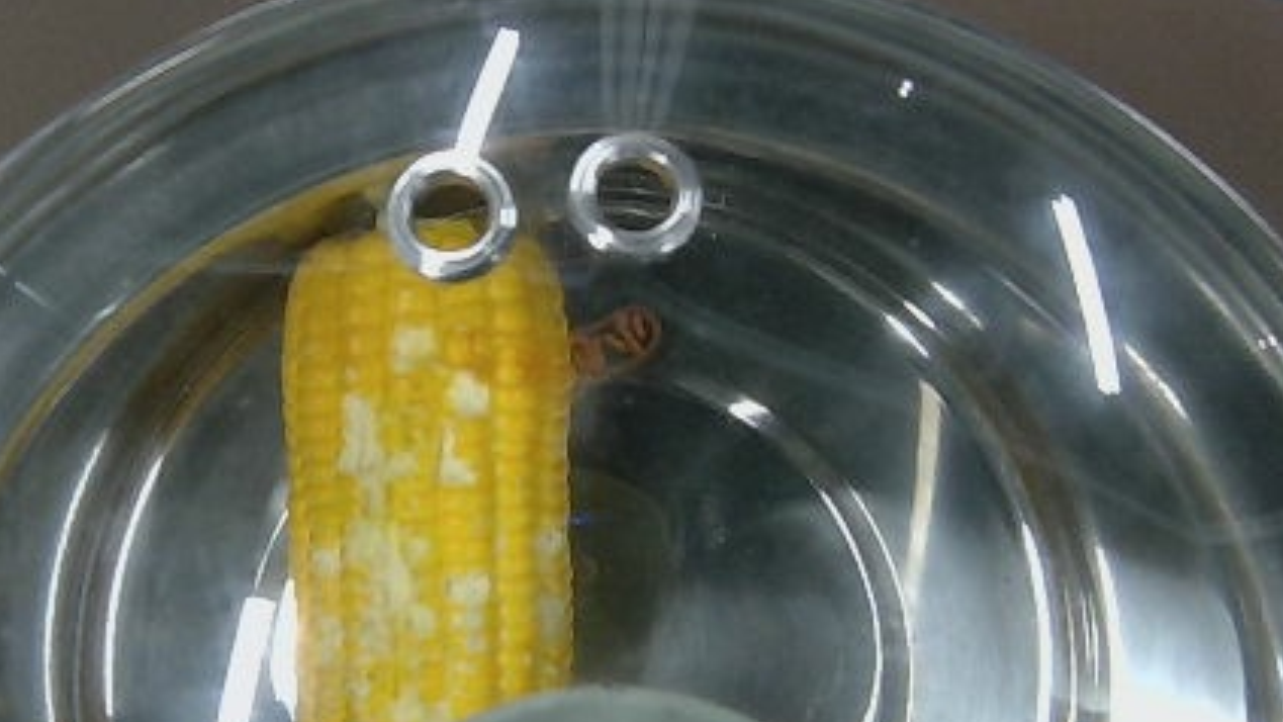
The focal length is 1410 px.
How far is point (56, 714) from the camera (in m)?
0.244
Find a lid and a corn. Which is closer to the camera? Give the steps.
Lid: at (990, 471), depth ≈ 26.0 cm
Corn: at (426, 386), depth ≈ 23.0 cm
Comparison: 23.0 < 26.0
Answer: corn
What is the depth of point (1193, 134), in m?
0.322
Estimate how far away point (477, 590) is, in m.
0.234
